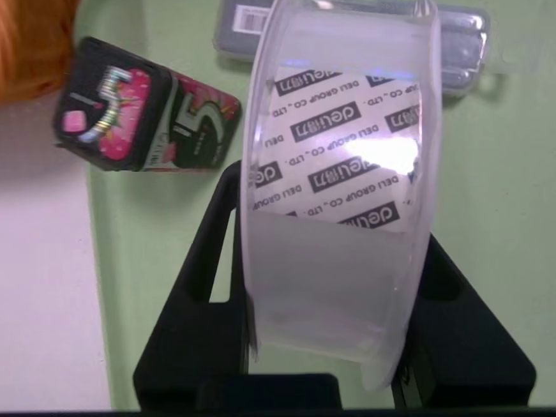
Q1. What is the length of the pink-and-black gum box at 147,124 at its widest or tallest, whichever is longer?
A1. 8.1 cm.

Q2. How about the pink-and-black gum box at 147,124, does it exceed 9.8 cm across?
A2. Nope.

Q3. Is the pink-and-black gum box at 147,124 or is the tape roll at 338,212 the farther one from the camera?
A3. The pink-and-black gum box.

